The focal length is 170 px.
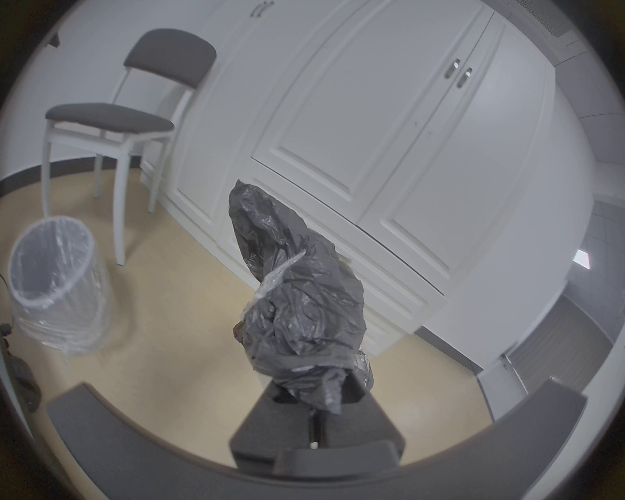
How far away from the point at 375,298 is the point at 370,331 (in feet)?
0.495

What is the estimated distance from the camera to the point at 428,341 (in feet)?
3.571

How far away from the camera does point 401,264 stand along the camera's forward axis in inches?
18.42

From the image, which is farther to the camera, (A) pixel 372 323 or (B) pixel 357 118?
(A) pixel 372 323

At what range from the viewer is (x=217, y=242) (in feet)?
2.051

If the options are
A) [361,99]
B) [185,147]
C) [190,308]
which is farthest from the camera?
[185,147]

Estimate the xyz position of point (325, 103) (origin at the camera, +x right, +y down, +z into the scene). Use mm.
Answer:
(37, -420, 393)

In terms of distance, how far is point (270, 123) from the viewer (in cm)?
44.5

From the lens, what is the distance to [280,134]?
45.0 centimetres

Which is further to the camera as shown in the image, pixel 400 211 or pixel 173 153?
pixel 173 153

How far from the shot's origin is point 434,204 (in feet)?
1.319

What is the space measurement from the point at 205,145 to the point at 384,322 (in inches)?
36.26

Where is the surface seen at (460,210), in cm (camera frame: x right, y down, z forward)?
(42.4, -11.3, 38.3)

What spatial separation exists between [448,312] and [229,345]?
1.377 metres

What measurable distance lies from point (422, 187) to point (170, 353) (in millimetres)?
800

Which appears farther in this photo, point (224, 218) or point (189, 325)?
point (224, 218)

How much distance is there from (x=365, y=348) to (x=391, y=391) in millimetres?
322

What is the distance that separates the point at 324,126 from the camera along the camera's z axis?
416mm

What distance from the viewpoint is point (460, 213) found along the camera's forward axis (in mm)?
385

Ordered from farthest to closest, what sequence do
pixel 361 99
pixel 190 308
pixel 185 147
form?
pixel 185 147, pixel 190 308, pixel 361 99

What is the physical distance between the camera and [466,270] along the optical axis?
41.8 cm

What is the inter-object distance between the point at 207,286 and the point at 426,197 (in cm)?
76.5

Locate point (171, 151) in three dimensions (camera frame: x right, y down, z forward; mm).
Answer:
(-648, -452, 563)
